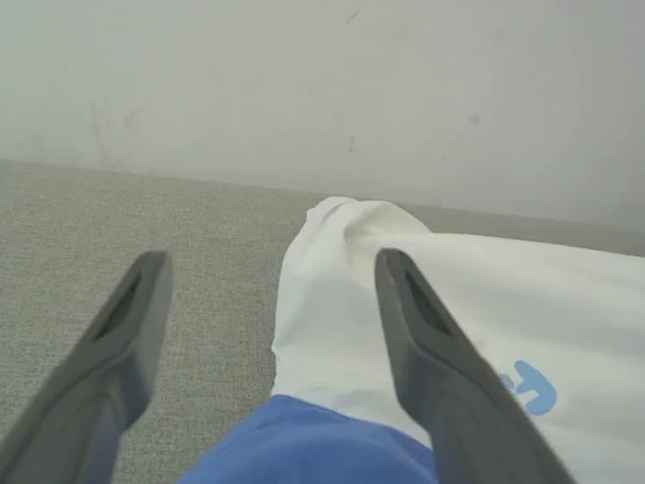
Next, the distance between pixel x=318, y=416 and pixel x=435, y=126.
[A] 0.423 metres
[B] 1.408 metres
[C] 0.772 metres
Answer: A
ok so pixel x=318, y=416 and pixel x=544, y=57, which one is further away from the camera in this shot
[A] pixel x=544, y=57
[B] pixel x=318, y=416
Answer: A
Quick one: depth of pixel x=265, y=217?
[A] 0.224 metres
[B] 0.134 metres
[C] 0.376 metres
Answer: C
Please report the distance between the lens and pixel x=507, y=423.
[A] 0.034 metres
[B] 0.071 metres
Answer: B
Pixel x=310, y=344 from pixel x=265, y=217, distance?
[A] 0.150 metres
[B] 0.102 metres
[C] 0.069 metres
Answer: A
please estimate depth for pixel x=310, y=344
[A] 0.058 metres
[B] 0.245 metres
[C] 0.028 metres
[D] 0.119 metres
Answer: B
